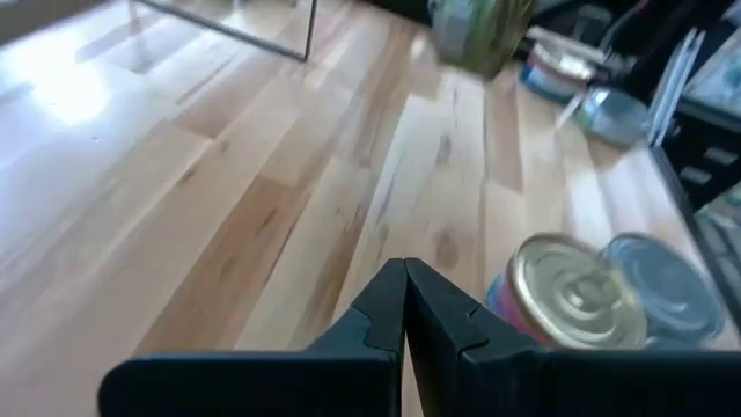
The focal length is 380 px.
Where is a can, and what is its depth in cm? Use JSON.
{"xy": [562, 294], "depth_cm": 23.0}
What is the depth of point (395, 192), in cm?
31.0
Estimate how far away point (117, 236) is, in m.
0.22
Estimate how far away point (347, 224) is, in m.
0.28
